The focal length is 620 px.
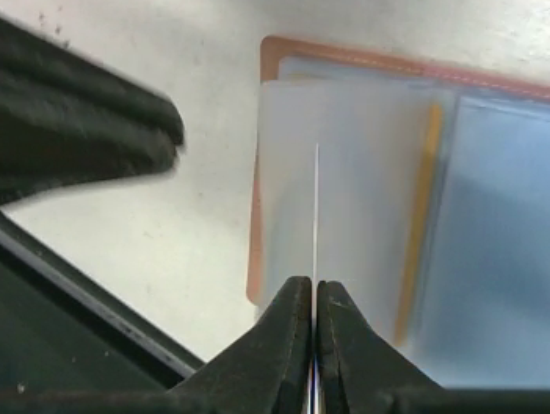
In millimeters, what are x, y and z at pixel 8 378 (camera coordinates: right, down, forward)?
(-172, 112, 412)

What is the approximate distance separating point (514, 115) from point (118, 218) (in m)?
0.194

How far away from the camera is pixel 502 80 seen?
17.0cm

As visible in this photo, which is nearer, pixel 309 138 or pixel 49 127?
pixel 49 127

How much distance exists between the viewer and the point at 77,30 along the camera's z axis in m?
0.276

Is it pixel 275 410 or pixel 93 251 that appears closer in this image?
pixel 275 410

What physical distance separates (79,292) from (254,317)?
0.410 feet

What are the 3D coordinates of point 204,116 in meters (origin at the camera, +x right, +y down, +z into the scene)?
(-0.027, -0.035, 0.244)

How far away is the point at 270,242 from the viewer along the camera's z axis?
21.3 cm

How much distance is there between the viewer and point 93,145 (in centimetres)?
12.7

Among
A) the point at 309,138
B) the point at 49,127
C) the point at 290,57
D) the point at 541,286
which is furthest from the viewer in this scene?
the point at 290,57

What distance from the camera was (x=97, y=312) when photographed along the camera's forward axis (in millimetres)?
333

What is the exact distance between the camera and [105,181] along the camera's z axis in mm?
137

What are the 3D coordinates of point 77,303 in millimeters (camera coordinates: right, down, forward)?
(-106, 52, 343)

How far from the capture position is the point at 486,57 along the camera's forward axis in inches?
6.73

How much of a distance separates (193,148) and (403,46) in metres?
0.101

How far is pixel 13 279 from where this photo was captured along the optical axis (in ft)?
1.224

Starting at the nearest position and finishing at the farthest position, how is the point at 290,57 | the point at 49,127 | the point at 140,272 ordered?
the point at 49,127 → the point at 290,57 → the point at 140,272

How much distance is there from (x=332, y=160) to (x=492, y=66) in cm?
5.4

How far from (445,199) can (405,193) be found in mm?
13

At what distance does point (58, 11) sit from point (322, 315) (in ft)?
0.711

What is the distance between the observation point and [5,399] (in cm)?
3.4

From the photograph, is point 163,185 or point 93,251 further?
point 93,251
